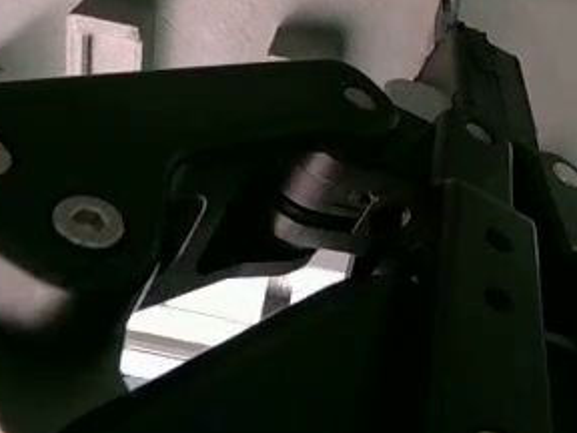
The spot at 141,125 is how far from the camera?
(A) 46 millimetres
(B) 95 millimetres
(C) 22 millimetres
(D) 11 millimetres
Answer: B
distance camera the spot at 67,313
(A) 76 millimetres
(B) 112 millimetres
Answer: A
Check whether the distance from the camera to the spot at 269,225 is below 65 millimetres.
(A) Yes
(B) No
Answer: B
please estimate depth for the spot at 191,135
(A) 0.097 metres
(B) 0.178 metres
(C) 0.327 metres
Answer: A
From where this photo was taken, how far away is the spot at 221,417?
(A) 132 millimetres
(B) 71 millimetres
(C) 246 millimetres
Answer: B
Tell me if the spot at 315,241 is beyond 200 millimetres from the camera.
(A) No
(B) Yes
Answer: A
